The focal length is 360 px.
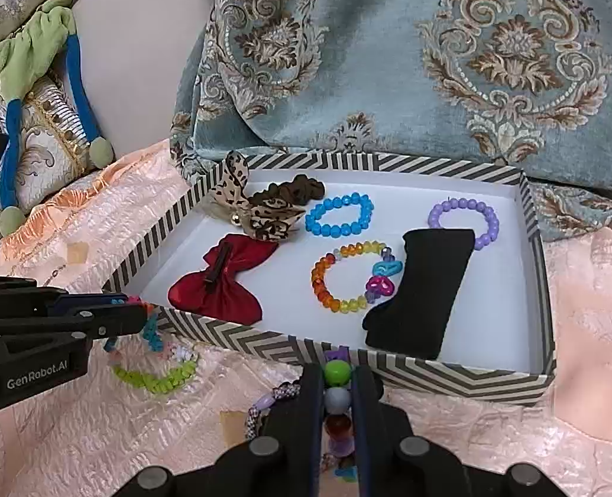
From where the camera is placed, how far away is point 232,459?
0.066m

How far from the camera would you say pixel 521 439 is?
0.151m

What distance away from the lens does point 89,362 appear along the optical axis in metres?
0.243

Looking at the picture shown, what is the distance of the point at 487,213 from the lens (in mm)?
302

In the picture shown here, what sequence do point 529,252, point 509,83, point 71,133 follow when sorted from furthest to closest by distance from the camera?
1. point 71,133
2. point 509,83
3. point 529,252

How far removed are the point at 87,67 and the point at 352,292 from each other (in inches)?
33.72

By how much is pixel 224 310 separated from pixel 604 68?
43.0 cm

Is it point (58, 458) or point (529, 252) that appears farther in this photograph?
point (529, 252)

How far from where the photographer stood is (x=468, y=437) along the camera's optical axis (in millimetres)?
162

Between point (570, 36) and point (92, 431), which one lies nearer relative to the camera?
point (92, 431)

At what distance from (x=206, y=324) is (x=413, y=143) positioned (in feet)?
0.921

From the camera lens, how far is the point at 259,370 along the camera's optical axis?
22.5 cm

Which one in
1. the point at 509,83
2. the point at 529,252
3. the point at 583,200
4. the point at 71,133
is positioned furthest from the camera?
the point at 71,133

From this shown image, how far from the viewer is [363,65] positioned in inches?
15.33

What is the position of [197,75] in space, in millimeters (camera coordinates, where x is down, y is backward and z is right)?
(-264, -489, -167)

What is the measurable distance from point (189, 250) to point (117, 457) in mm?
215

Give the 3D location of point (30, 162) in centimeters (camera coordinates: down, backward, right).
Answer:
(-20.8, -62.1, -61.7)

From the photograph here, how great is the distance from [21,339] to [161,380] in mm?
128

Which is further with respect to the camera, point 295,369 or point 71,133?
point 71,133

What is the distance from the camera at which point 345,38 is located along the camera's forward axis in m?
0.385

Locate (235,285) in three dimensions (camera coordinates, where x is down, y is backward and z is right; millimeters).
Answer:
(29, -279, -56)

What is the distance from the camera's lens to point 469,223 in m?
0.302

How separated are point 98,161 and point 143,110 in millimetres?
201
